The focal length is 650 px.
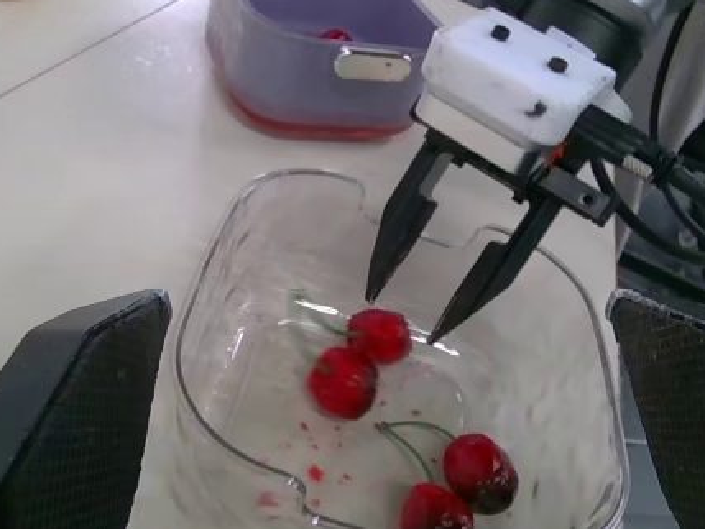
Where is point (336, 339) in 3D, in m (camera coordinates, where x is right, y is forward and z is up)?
(-0.008, 0.309, -0.036)

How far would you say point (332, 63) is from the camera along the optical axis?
0.39 metres

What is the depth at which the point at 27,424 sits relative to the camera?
0.06 m

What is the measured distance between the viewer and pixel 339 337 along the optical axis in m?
0.31

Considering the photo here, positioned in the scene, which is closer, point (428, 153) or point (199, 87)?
point (428, 153)

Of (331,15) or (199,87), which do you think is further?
(331,15)

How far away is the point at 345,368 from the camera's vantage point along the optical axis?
0.902 feet

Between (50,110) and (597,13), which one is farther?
(50,110)

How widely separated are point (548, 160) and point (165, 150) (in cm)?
24.5

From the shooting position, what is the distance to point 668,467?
0.284ft

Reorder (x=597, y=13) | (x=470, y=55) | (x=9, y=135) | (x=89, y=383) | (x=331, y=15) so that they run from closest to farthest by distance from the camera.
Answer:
1. (x=89, y=383)
2. (x=470, y=55)
3. (x=597, y=13)
4. (x=9, y=135)
5. (x=331, y=15)

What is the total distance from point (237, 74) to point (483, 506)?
0.946ft

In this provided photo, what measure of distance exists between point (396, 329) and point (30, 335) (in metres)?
0.23

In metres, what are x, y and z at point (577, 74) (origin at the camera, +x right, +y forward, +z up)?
(0.065, 0.189, 0.055)

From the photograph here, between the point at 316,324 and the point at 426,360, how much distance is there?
2.24 inches

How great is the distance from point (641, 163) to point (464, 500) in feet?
0.47

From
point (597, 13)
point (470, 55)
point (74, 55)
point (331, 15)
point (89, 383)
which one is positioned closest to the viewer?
point (89, 383)

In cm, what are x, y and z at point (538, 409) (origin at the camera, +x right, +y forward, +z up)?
(8.2, 29.0, -6.5)

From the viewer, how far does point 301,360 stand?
11.58 inches

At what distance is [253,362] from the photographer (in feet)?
0.93

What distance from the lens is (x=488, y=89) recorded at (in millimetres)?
185

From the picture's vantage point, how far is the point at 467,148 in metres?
0.21

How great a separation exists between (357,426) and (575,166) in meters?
0.14
